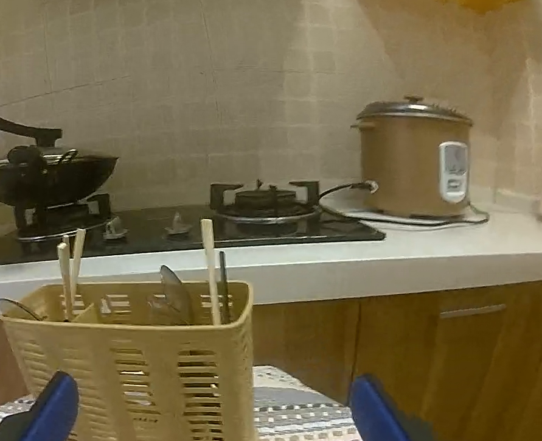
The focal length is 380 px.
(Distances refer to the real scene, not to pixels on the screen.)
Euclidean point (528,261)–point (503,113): 82.1 centimeters
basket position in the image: (134,373)
